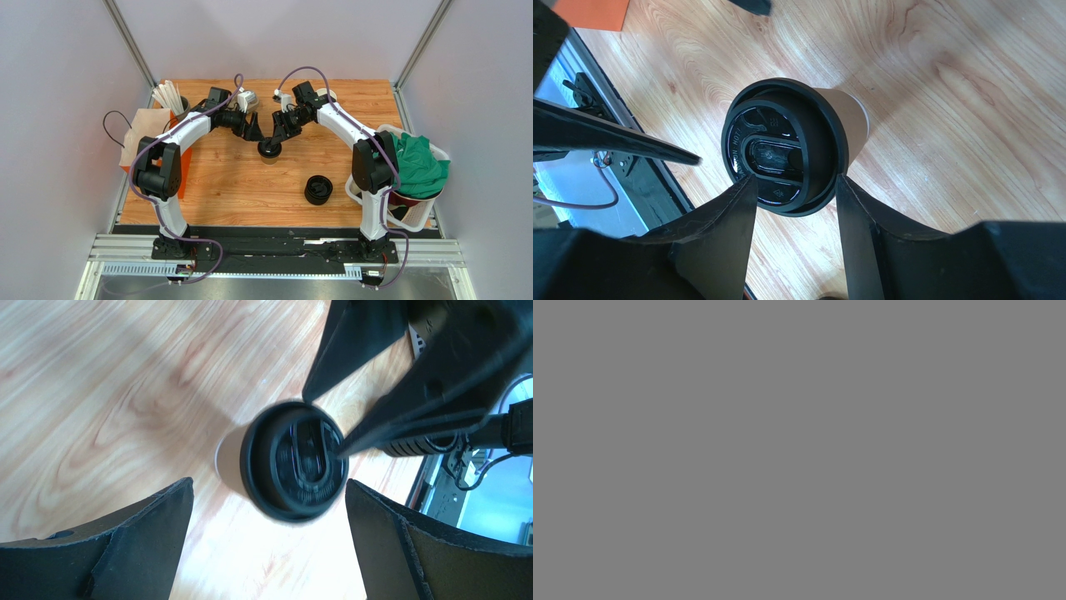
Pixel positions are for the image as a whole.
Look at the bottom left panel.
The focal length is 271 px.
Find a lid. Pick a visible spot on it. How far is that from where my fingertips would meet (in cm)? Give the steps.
Where the fingertips would meet: at (269, 487), depth ≈ 14.9 cm
Lid: at (294, 461), depth ≈ 17.3 cm
Forward = object depth - fingertip depth = 17.3 - 14.9 = 2.4 cm
Right of the fingertips ≈ 1.6 cm
Down from the fingertips ≈ -1.3 cm
Distance = √(forward² + right² + down²) = √(2.4² + 1.6² + (-1.3)²) = 3.2 cm
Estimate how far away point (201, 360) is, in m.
0.25
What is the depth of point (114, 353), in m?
0.21
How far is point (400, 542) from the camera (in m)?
0.09
